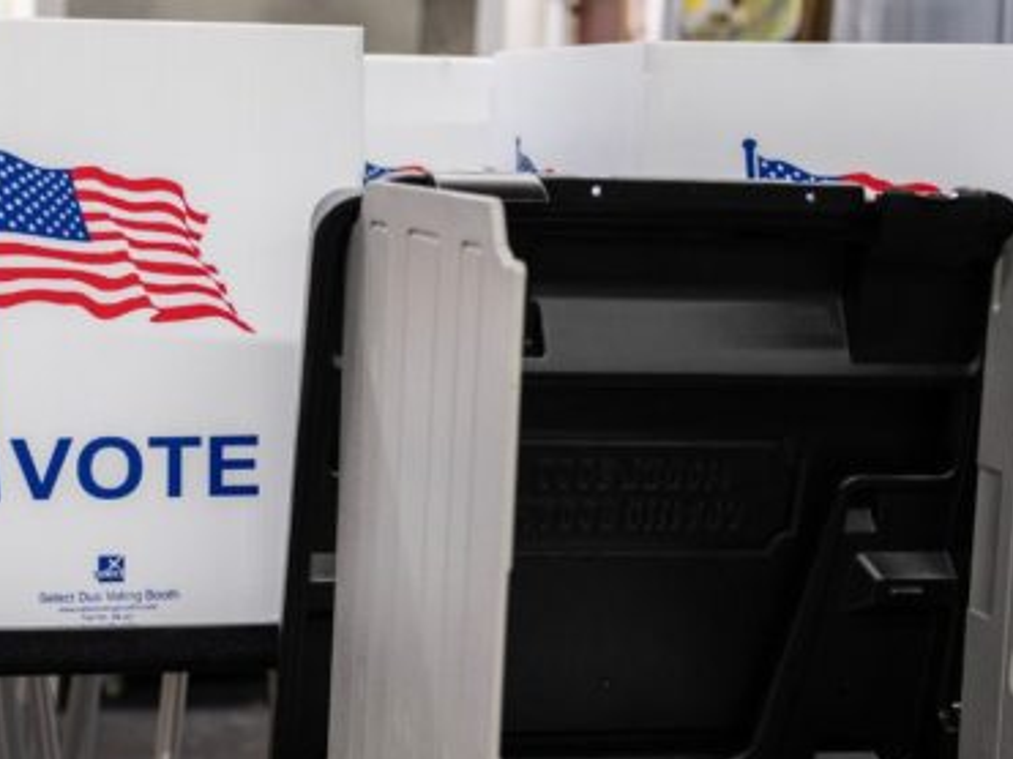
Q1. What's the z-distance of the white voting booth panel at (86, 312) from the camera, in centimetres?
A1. 293.2 cm

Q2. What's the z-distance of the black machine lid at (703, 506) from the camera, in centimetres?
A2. 279.5 cm

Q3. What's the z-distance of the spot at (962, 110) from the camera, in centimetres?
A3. 303.6 cm

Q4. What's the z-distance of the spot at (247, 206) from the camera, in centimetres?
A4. 298.1 cm

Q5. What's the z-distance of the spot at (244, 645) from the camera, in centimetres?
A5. 300.8 cm

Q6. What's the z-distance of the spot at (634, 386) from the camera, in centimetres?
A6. 275.4 cm

